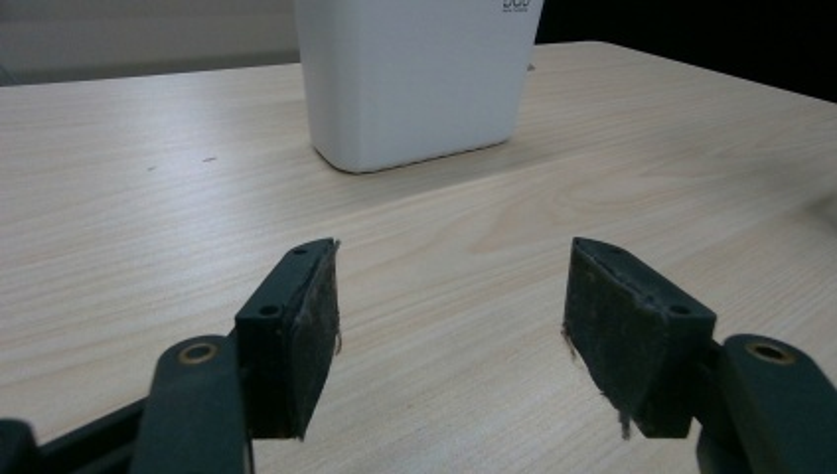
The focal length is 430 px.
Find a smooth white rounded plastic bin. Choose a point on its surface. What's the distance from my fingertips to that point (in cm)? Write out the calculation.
Where the fingertips would meet: pixel (455, 265), depth ≈ 11.4 cm
Smooth white rounded plastic bin: pixel (417, 64), depth ≈ 23.4 cm
Forward = object depth − fingertip depth = 23.4 − 11.4 = 12.0 cm
Right of the fingertips ≈ -1.0 cm
Down from the fingertips ≈ -10.2 cm
Straight-line distance = √(forward² + right² + down²) = √(12.0² + (-1.0)² + (-10.2)²) = 15.8 cm
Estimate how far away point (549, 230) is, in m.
0.228
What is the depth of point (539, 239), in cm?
22.1
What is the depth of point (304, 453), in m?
0.124
